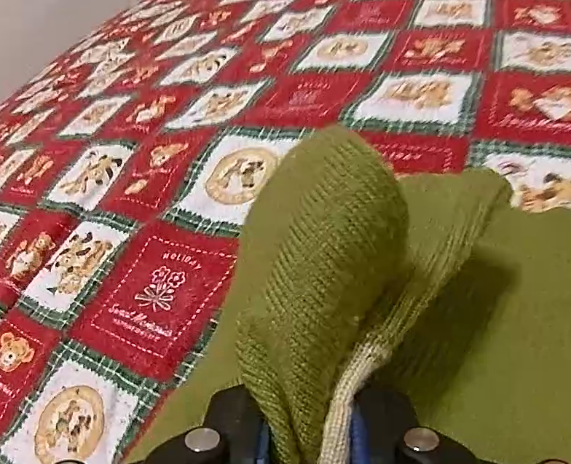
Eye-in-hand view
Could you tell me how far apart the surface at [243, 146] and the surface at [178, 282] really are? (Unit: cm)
Approx. 11.7 cm
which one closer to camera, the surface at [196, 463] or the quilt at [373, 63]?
The surface at [196, 463]
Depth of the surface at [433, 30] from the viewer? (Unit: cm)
Approx. 38.9 cm
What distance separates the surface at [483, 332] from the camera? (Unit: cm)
Approx. 16.1 cm
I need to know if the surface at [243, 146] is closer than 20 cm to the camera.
No
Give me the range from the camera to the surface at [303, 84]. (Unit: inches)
Approx. 14.7 in
